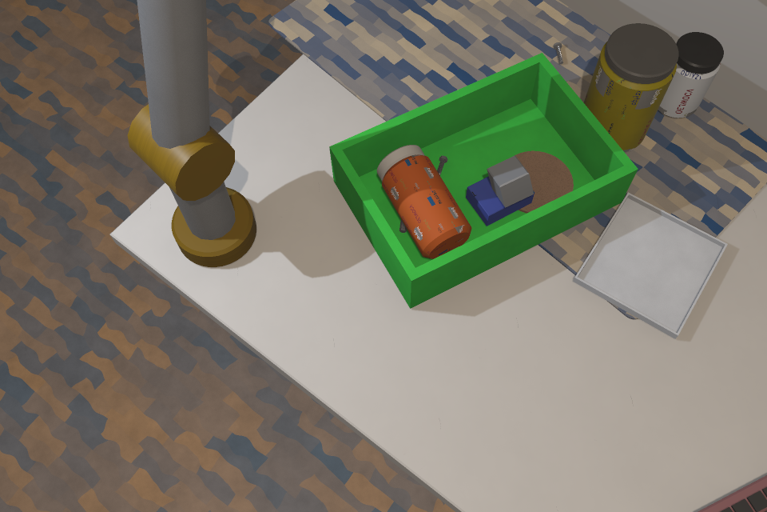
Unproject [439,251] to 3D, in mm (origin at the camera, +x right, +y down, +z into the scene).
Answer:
(64, -5, 899)

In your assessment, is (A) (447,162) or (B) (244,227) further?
(A) (447,162)

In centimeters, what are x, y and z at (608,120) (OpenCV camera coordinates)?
(27.3, -16.5, 94.2)

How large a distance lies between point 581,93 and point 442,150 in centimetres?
21.2

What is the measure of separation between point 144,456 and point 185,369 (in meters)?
0.217

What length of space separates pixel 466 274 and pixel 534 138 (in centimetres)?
22.5

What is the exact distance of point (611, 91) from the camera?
2.964 feet

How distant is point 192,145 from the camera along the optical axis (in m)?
0.754

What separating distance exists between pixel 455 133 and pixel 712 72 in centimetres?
32.1

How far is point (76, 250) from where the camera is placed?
1.994 metres

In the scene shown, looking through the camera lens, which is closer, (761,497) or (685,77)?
(761,497)

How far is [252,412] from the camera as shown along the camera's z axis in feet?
5.879

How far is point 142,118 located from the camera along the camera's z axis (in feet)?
2.537

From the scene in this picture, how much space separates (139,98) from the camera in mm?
2218

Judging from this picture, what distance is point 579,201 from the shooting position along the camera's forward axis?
88.9 cm

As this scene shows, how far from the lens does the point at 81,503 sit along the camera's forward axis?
170.3 centimetres

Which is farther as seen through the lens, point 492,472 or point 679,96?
point 679,96

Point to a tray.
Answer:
(651, 265)
